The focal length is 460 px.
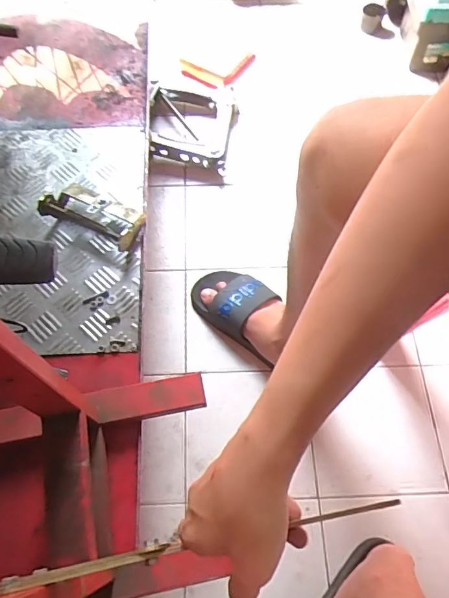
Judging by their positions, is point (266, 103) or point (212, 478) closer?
point (212, 478)

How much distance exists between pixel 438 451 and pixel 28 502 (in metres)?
0.586

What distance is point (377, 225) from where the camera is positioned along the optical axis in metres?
0.240

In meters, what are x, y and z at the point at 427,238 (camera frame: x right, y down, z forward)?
(0.102, -0.031, 0.233)

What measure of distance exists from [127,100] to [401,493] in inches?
30.17

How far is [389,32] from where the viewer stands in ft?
3.700

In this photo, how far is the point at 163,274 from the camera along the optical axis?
0.842 m

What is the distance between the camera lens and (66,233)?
0.667 m

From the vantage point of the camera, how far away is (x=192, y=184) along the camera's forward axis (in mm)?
925

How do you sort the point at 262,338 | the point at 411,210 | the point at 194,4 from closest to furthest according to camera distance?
the point at 411,210, the point at 262,338, the point at 194,4

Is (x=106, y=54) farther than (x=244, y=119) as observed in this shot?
No

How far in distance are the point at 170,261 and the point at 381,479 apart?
50.7cm

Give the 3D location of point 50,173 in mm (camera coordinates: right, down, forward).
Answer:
(-266, -193, 710)

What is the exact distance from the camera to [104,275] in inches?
25.11

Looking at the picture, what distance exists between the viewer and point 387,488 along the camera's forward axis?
27.50 inches

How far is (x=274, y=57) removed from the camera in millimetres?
1165

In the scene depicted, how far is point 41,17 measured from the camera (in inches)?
36.07

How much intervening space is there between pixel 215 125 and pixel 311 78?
1.300 ft

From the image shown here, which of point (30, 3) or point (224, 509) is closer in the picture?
point (224, 509)

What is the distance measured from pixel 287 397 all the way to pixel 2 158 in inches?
25.86

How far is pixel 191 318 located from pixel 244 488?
564 millimetres

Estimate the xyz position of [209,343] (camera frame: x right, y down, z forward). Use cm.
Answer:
(-2.5, 7.5, 77.9)

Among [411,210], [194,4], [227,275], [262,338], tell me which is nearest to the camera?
[411,210]
